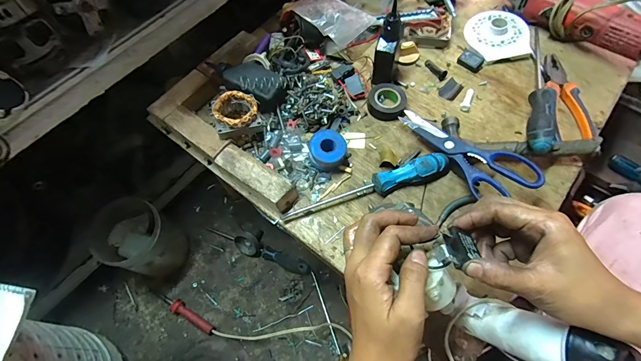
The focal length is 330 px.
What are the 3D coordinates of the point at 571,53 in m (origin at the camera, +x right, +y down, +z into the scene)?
(0.436, -0.220, 0.565)

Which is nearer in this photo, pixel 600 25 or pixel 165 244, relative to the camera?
pixel 600 25

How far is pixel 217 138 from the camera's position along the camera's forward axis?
19.39 inches

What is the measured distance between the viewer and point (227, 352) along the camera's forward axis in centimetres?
68.0

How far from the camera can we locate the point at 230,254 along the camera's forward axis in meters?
0.789

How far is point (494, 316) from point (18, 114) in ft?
2.076

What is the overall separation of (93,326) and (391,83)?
2.672ft

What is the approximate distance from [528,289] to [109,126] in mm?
816

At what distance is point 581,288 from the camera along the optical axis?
234mm

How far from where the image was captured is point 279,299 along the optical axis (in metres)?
0.731

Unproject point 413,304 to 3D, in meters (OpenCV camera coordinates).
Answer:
(0.069, 0.092, 0.241)

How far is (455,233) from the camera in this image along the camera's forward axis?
0.280 m

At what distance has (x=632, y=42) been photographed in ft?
1.630

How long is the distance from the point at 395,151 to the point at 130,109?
62.0 cm

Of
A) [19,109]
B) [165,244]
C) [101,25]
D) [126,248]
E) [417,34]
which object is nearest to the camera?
[19,109]

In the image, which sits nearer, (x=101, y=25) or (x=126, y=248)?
(x=101, y=25)

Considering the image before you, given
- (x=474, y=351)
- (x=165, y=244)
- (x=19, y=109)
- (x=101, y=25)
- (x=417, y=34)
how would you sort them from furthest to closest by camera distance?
(x=165, y=244) > (x=417, y=34) > (x=101, y=25) > (x=19, y=109) > (x=474, y=351)

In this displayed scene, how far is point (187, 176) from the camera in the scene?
0.857 meters

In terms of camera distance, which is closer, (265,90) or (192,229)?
(265,90)

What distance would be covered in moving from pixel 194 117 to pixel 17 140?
9.36 inches

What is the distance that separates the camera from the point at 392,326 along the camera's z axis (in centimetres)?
24.3

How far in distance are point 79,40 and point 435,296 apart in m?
0.606

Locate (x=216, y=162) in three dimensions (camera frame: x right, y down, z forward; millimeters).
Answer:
(-152, -27, 475)
